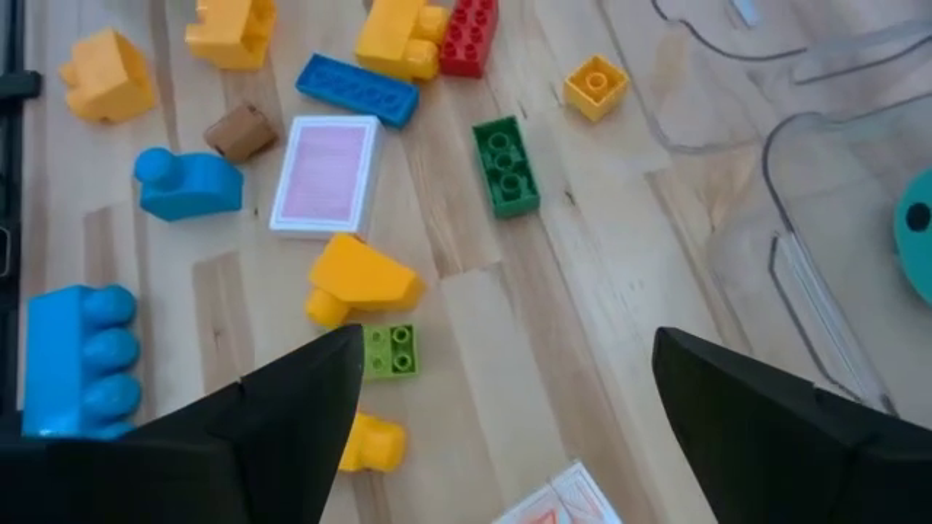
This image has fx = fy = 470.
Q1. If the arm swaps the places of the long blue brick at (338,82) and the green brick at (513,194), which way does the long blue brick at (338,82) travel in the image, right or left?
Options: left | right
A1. right

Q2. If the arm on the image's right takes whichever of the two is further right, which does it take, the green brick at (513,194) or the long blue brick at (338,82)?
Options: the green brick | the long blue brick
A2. the green brick

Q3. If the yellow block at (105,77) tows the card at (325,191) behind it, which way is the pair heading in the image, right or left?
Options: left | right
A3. left

